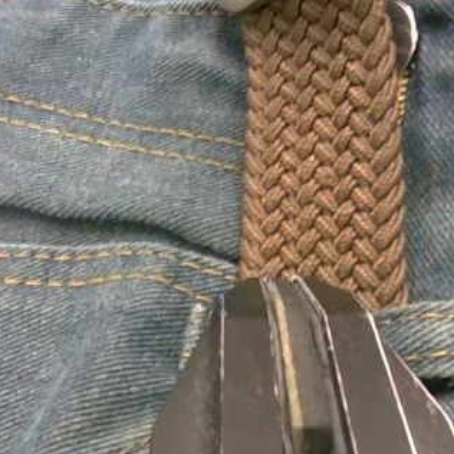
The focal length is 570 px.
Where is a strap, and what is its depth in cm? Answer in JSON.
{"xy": [325, 190], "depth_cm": 9.5}
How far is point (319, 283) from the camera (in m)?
0.080
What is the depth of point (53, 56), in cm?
13.5
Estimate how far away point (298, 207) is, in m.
0.096
